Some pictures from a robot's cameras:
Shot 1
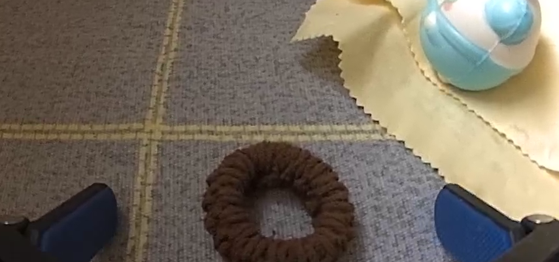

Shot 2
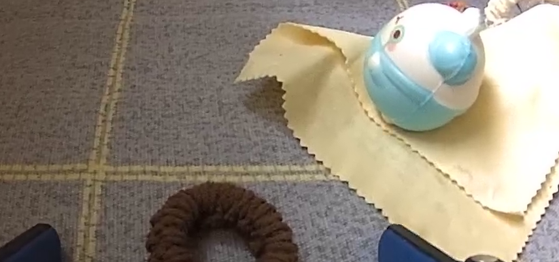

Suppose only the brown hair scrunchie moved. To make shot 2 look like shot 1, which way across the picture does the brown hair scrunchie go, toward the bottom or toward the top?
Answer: toward the top
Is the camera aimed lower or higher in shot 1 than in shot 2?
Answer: lower
